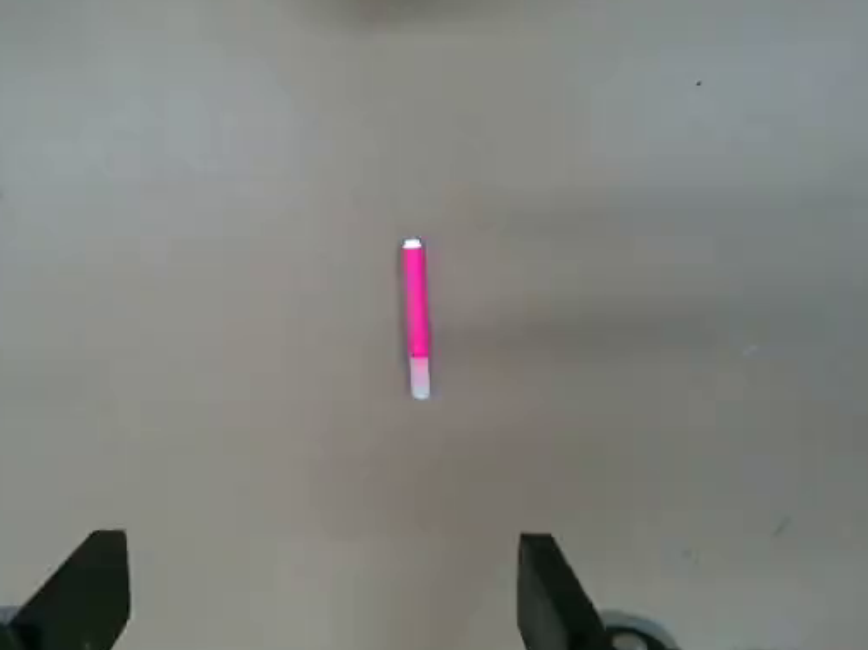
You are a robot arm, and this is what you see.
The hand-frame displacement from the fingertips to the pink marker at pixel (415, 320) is 0.04 m right, 0.01 m up and 0.39 m forward.
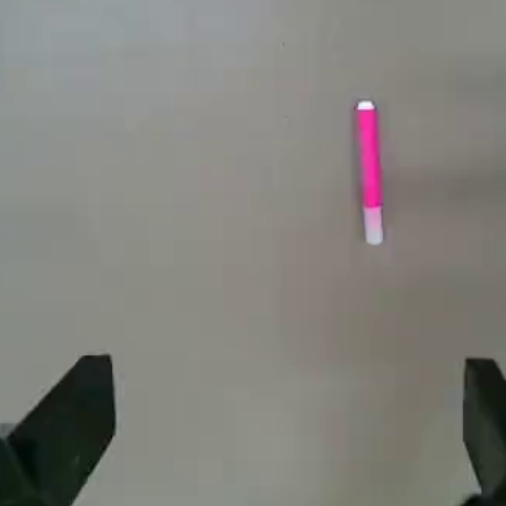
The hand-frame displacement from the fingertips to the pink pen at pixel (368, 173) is 0.04 m right, 0.00 m up and 0.40 m forward.
